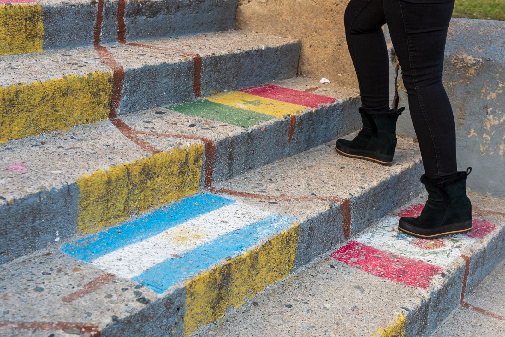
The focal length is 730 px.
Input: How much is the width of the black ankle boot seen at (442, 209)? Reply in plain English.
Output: The span of the black ankle boot seen at (442, 209) from edge to edge is 0.8 ft.
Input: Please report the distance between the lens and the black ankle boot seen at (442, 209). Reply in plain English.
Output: The camera is separated from the black ankle boot seen at (442, 209) by 8.0 ft.
